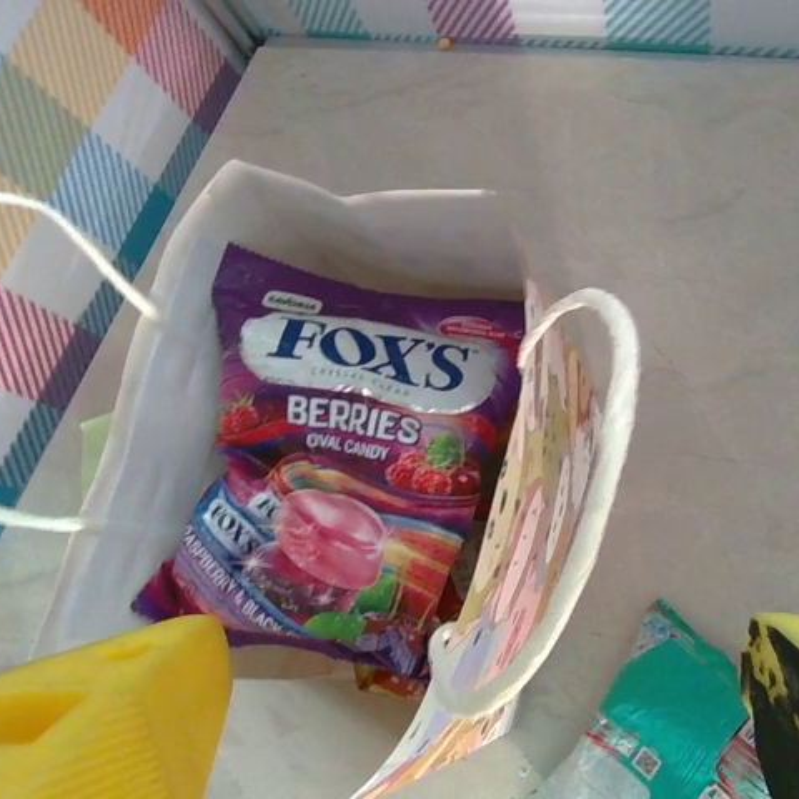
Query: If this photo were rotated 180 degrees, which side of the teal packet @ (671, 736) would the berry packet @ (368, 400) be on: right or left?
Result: right
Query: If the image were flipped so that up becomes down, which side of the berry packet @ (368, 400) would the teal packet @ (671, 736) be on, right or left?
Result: right
